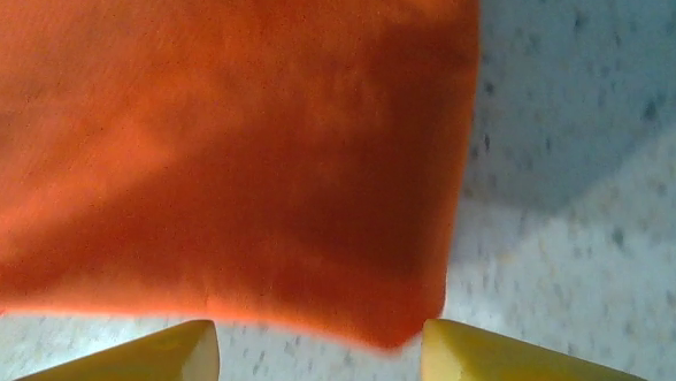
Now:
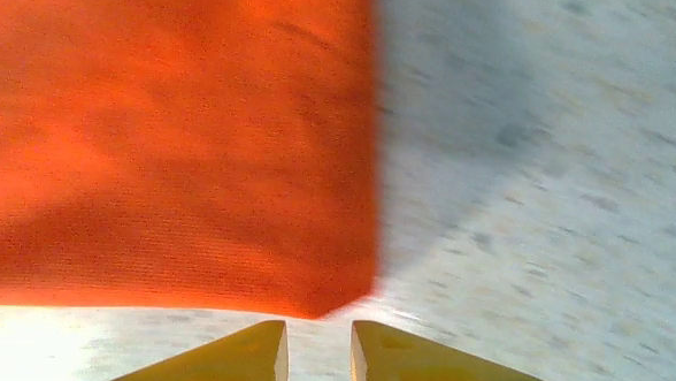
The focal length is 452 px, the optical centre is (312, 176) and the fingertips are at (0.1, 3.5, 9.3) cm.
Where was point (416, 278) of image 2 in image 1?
[528, 285]
